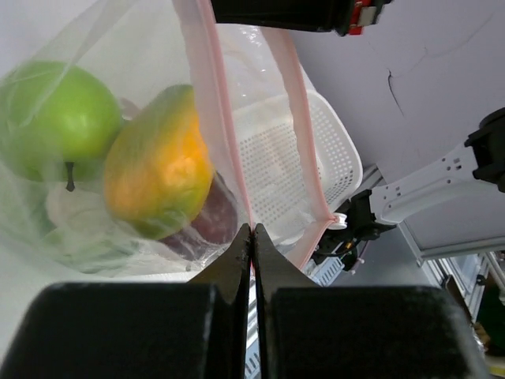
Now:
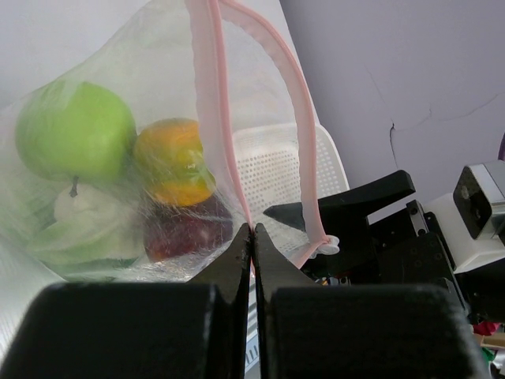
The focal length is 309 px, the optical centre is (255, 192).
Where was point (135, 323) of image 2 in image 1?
on the gripper
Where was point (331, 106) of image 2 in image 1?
[323, 69]
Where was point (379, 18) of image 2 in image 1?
out of view
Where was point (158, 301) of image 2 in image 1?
on the gripper
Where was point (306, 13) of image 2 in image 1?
out of view
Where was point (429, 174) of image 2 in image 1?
[437, 113]
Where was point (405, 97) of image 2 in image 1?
[395, 40]
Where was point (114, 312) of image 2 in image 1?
on the gripper
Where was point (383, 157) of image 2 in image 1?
[386, 108]
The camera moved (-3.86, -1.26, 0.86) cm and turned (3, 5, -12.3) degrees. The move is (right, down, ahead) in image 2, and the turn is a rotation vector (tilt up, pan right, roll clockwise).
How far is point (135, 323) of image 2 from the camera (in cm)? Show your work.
Match in image 1: it moves with the camera, so can't triangulate
Depth by eye ≈ 3.2 cm
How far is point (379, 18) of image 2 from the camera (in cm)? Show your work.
Match in image 1: out of view, so can't triangulate
Depth by eye ≈ 75.7 cm
